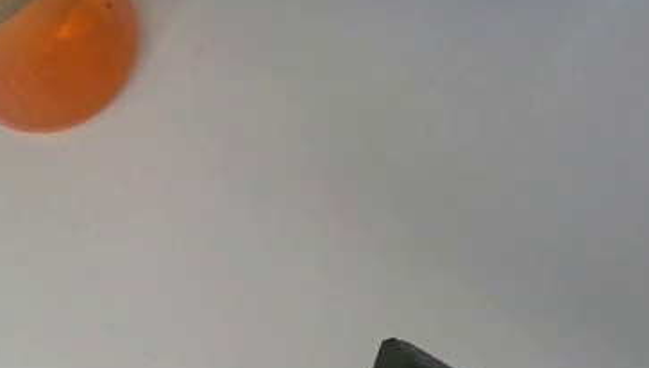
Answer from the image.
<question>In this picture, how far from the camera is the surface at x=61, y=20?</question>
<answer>11.7 in</answer>
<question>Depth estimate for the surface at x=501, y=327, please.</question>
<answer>13.3 in</answer>
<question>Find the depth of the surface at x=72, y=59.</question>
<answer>12.5 in</answer>
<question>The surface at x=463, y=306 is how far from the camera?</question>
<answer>13.4 in</answer>
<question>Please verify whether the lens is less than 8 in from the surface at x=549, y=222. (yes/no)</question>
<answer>No</answer>
